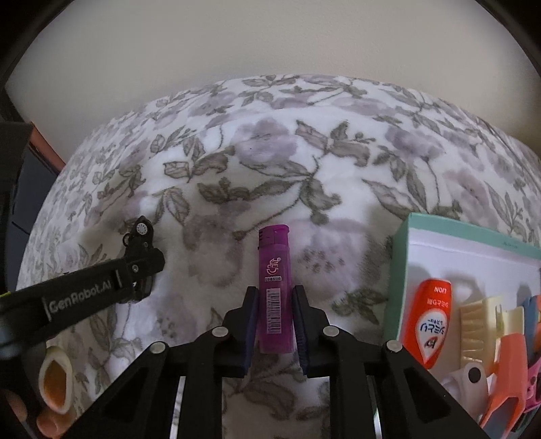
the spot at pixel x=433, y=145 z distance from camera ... 6.2in
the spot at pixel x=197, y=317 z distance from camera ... 5.2in
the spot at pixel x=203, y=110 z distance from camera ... 9.9in
